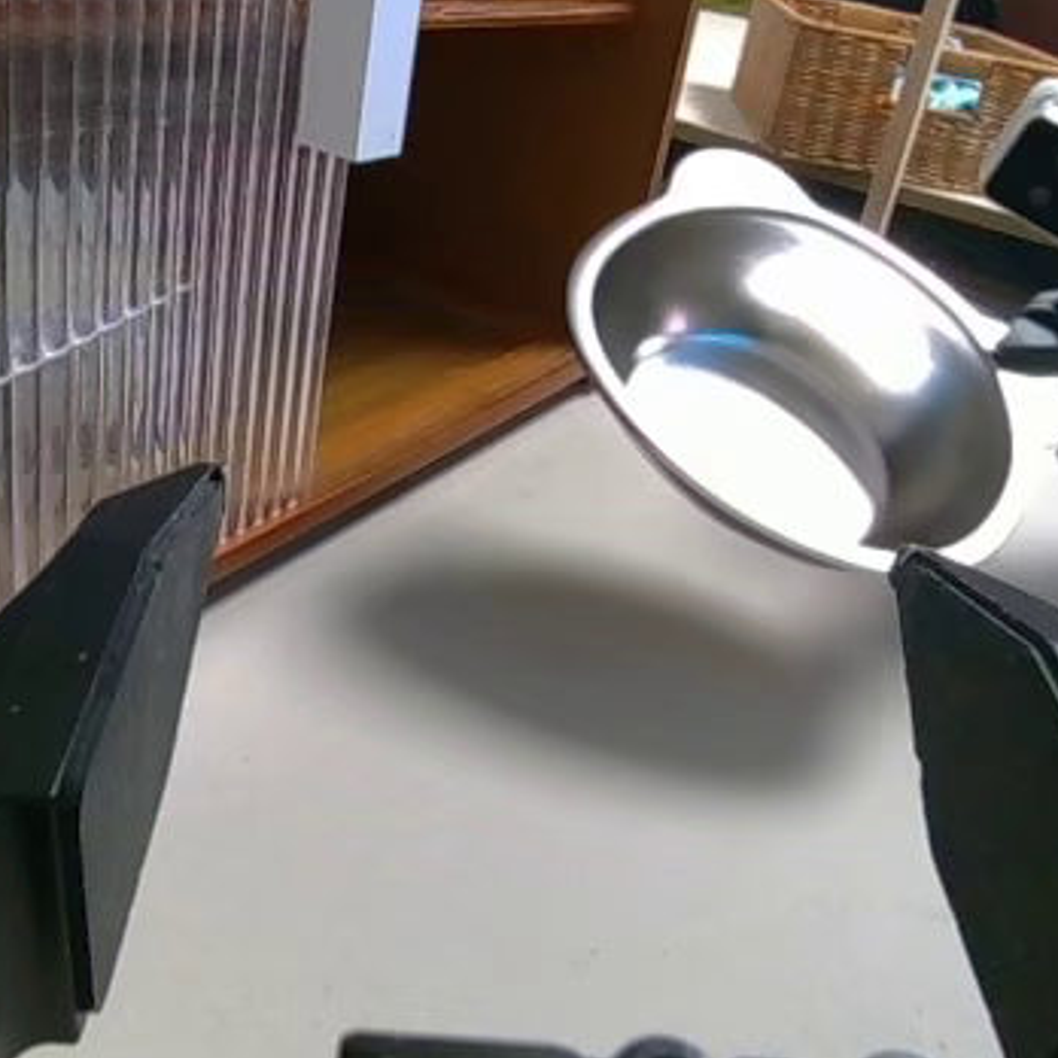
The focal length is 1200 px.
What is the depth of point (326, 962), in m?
0.239
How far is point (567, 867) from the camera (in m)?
0.274
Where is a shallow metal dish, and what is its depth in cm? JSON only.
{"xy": [807, 381], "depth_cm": 37.5}
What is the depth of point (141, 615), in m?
0.081
